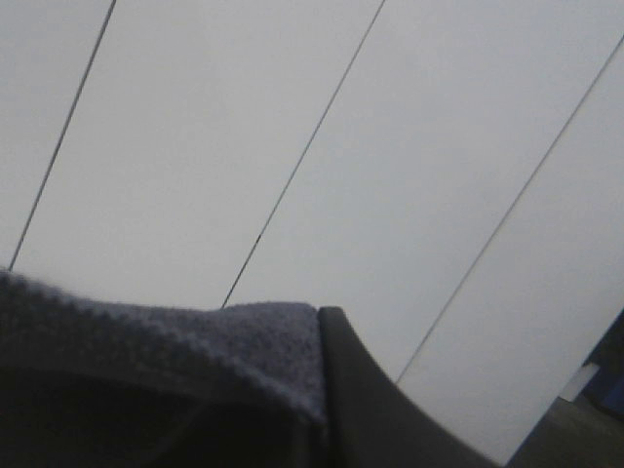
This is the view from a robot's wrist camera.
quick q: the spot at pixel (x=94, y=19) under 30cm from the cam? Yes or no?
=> no
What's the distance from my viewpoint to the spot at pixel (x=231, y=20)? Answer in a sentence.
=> Its depth is about 70.6cm.
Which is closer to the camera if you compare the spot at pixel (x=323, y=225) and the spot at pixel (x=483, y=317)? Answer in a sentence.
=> Pretty sure it's the spot at pixel (x=323, y=225).
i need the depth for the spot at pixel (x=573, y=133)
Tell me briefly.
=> About 89.0cm from the camera.
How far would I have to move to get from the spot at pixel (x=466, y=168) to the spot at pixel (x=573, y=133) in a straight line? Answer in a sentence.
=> It comes to 21.4cm.
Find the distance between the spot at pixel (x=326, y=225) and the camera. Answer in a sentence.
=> It's 84.6cm away.
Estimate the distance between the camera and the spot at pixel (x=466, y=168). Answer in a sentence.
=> Its depth is about 86.0cm.
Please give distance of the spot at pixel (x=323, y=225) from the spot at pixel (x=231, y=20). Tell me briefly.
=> Best guess: 35.5cm.
